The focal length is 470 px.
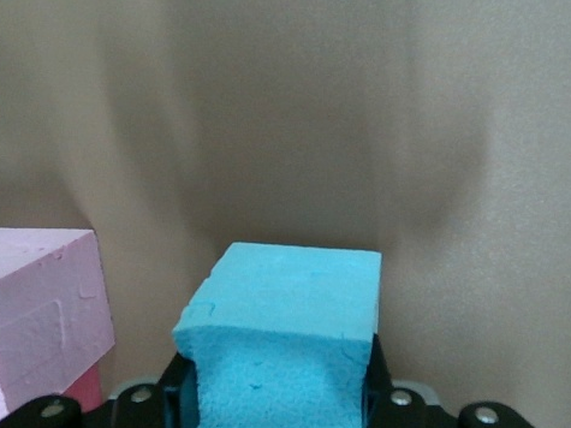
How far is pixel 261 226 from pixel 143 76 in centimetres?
7.7

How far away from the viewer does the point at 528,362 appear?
0.592 feet

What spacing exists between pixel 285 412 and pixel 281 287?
3.6 cm

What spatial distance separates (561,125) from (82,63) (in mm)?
185

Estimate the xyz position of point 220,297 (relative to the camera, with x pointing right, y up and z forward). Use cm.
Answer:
(-1.9, -2.5, 14.2)

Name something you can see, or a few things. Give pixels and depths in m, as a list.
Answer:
- light blue block [283, 364]: 0.128 m

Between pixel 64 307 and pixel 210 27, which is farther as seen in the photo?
pixel 64 307

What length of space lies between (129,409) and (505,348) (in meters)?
0.14

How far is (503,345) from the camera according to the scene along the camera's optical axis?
0.18m

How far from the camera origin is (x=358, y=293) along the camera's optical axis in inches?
5.73

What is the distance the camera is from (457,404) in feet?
0.64

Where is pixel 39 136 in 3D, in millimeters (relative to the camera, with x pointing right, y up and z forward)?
(-108, 34, 209)

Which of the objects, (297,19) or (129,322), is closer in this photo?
(297,19)

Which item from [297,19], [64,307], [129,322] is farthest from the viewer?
[129,322]

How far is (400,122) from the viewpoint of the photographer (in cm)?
16.6

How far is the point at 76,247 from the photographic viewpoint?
0.21 meters

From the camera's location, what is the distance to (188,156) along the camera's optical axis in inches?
7.60

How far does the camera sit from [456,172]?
0.17m
